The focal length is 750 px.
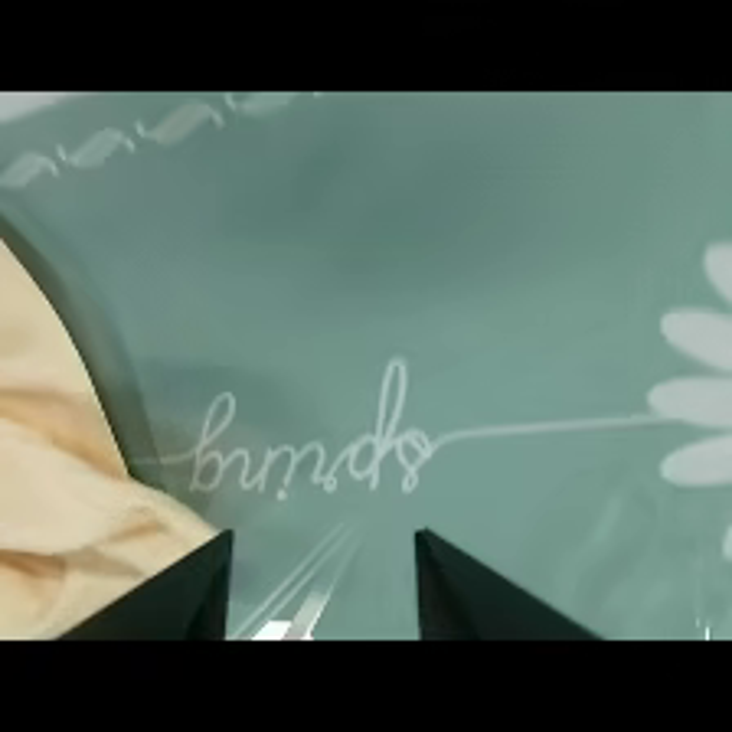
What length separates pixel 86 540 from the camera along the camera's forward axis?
306mm

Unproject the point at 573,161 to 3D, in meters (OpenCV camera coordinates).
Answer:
(0.071, -0.068, 0.209)

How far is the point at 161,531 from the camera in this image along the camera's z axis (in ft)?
0.956

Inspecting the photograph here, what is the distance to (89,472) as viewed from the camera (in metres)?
0.295

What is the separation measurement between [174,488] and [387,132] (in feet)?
0.521

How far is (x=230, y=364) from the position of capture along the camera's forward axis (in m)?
0.275

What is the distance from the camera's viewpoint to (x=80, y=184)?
27.9 cm

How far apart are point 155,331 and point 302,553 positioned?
10.2 centimetres

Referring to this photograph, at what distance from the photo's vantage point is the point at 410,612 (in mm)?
275

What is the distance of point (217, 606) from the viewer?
17.4 centimetres

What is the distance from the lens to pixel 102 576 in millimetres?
309

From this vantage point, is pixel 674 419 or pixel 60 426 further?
pixel 60 426

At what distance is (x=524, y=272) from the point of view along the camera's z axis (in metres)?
0.222

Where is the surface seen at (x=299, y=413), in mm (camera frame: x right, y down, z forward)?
(-7, 2, 269)

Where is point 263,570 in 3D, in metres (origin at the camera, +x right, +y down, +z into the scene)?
(-0.022, 0.065, 0.296)

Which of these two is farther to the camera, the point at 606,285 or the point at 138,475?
the point at 138,475

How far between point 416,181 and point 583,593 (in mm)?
142

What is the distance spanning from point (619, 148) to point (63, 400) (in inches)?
8.43

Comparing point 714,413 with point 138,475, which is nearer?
point 714,413

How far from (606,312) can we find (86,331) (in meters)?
0.193

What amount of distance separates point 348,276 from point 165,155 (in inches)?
3.12
